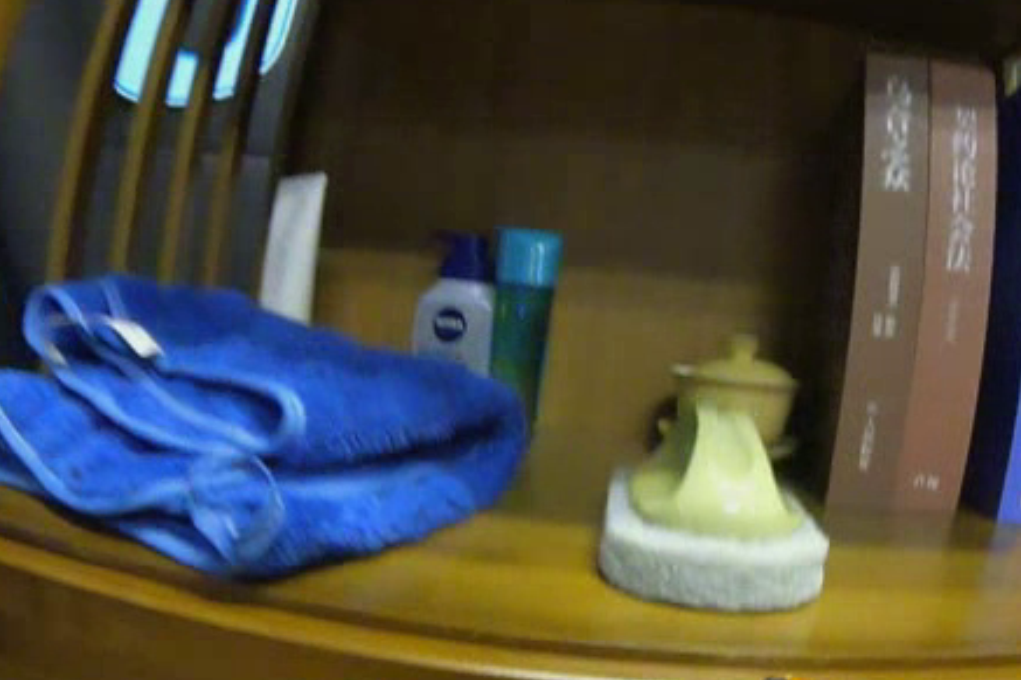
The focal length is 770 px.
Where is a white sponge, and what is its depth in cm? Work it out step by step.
Location: (709, 573)
Edge pixels: (603, 530), (823, 564)
Apparent size = √((823 - 603)² + (564 - 530)²) = 223 px
Real size ≈ 6.6 cm
Distance from the camera = focal length × real size / apparent size = 770 × 6.6 / 223 = 22.8 cm
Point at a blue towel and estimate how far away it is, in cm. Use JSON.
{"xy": [241, 438], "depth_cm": 20.9}
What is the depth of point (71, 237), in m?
0.275
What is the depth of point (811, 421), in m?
0.431
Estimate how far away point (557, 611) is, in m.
0.201
